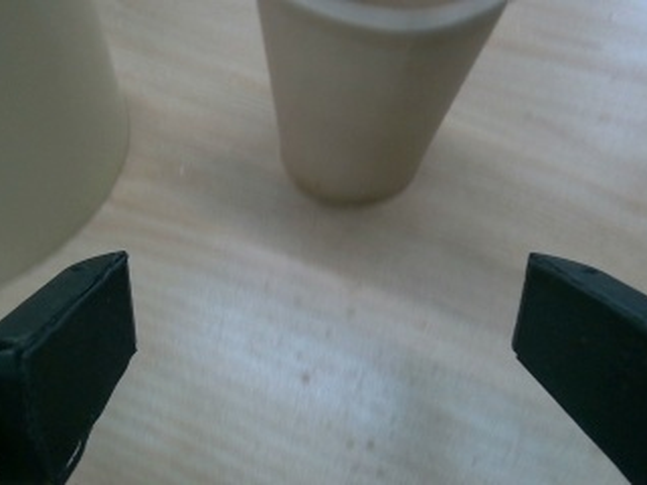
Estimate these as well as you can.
Estimate the camera's range to pixel (415, 158). Give it in mm. A rough figure will do. Digits only. Answer: 153
Which one is more distant from the lens: pixel (413, 130) or pixel (340, 241)? Answer: pixel (340, 241)
depth from camera for pixel (526, 182)
Give it in mm. A rough figure will do. Digits only. Answer: 175
If I'm looking through this camera, how far away is pixel (178, 128) (mm)? A rough figure will do. Digits only. Answer: 178
How far away does pixel (522, 239) sit from the point where this was shot (mm)? A rough figure will do. Digits only. Answer: 162
